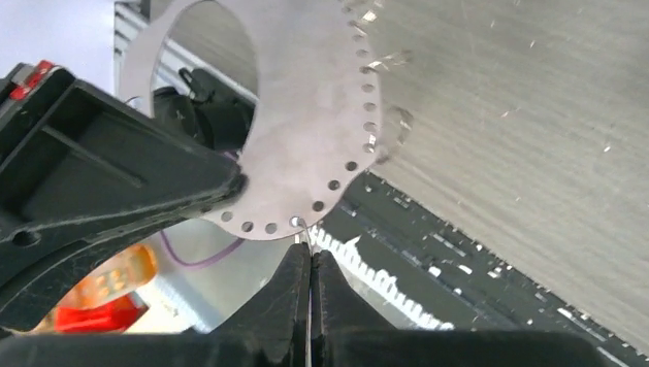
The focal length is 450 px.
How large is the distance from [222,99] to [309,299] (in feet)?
1.66

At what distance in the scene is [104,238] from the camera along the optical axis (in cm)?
17.3

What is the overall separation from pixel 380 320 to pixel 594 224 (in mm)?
324

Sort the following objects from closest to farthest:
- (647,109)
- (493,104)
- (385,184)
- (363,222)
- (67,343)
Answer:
(67,343)
(647,109)
(493,104)
(385,184)
(363,222)

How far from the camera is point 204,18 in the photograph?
1.867 ft

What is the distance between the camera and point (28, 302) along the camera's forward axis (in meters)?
0.18

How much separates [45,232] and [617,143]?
0.35 meters

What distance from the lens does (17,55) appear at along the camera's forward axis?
2.059 feet

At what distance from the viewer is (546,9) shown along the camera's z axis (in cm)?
32.7

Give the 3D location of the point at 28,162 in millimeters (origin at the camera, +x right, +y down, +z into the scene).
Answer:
(-113, -8, 168)

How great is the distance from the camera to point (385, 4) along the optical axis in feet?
1.33

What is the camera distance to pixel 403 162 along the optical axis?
0.44 metres

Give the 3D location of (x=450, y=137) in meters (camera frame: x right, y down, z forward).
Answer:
(0.113, -0.041, 0.402)

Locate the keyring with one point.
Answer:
(317,101)

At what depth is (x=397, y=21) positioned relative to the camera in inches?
15.87

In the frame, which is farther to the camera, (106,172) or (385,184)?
(385,184)

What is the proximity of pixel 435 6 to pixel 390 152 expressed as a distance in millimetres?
139

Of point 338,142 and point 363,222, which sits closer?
point 338,142
